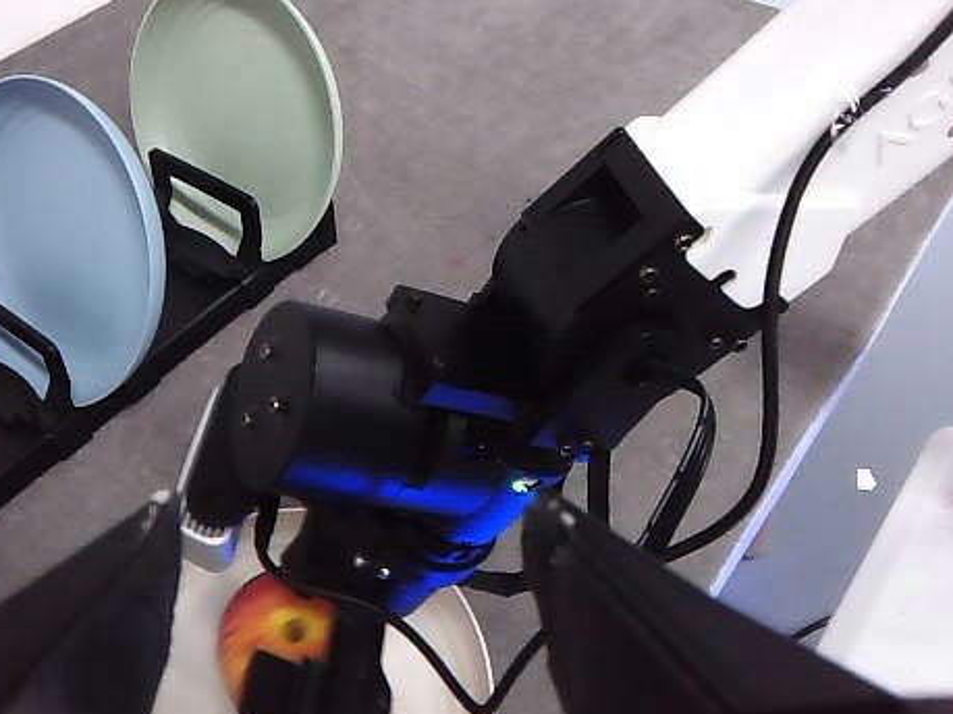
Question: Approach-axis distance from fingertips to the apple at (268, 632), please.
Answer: Something like 26.5 cm.

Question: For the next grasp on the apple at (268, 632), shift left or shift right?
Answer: The apple at (268, 632)? left.

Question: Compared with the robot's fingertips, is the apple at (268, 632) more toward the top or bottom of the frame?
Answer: The apple at (268, 632) is nearer the bottom of the frame than the robot's fingertips.

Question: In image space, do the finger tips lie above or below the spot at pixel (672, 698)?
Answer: In the photo, the finger tips are above the spot at pixel (672, 698).

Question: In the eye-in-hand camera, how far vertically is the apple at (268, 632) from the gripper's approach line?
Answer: Estimate: 22.7 cm down.

